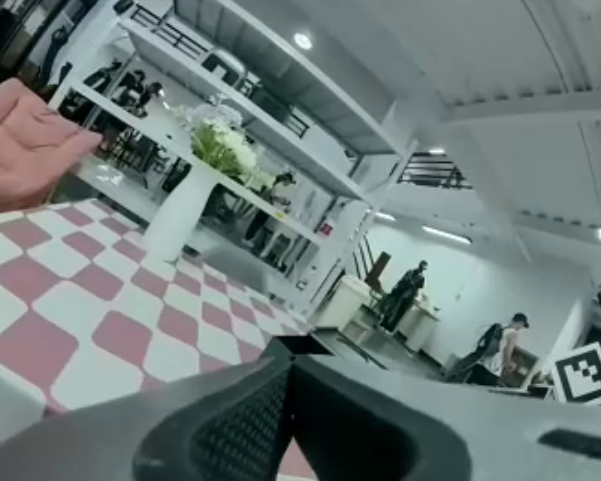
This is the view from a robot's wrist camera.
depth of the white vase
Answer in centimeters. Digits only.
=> 58
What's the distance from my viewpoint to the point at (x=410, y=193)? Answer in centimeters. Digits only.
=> 535
